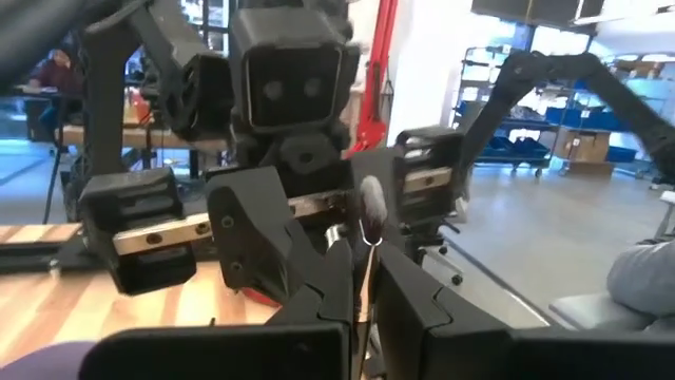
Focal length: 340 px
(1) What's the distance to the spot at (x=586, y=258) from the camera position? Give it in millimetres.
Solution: 2694
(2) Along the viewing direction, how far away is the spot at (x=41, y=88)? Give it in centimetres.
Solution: 333.5
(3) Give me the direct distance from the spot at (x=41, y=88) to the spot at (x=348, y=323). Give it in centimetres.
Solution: 453.0
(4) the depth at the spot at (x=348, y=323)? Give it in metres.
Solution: 0.060
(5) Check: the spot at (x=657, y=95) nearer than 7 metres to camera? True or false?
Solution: true
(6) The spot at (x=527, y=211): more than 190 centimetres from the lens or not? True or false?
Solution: true
